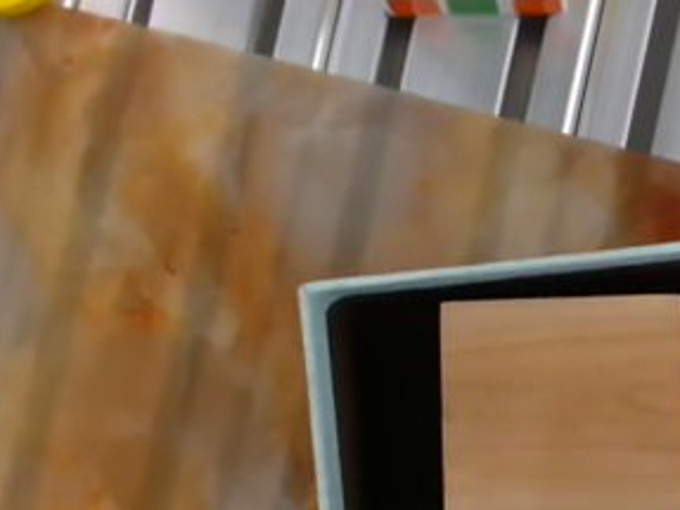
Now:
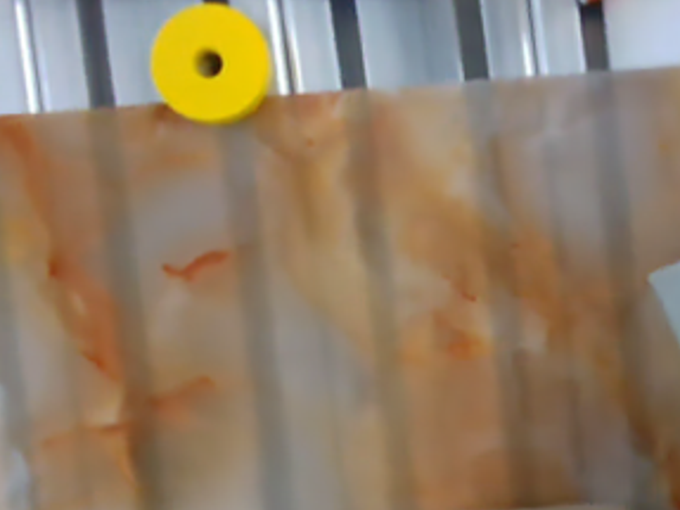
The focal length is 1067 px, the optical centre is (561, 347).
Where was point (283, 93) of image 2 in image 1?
[65, 5]
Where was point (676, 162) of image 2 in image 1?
[431, 206]
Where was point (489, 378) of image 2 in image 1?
[161, 358]
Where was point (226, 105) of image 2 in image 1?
out of view
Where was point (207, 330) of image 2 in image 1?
out of view
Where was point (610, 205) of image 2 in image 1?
[348, 225]
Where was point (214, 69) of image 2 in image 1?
out of view
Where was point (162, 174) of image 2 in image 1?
out of view
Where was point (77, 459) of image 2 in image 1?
out of view
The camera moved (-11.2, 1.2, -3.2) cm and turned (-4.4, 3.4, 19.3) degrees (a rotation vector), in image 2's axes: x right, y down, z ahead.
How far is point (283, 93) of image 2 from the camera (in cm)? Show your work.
In image 1: (65, 5)
Lens distortion: small
Corrected for the turn = (65, 5) rotated by (4.4, -3.4, -19.3) degrees = (-131, 108)
Parallax in x = -131 − 283 = -414 px
Pixels from centre = -131 − 561 = -692 px
Depth = (focal length × move right − pixels from centre × move ahead) / parallax = (1067 × (-11.2) − (-692) × (-3.2)) / (-414) = (-11950.4 − 2214.4) / (-414) = -14164.8 / (-414) = 34.2 cm
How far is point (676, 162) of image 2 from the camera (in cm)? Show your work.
In image 1: (431, 206)
Lens distortion: small
Corrected for the turn = (431, 206) rotated by (4.4, -3.4, -19.3) degrees = (311, 184)
Parallax in x = 311 − 676 = -365 px
Pixels from centre = 311 − 561 = -250 px
Depth = (focal length × move right − pixels from centre × move ahead) / parallax = (1067 × (-11.2) − (-250) × (-3.2)) / (-365) = (-11950.4 − 800) / (-365) = -12750.4 / (-365) = 34.9 cm
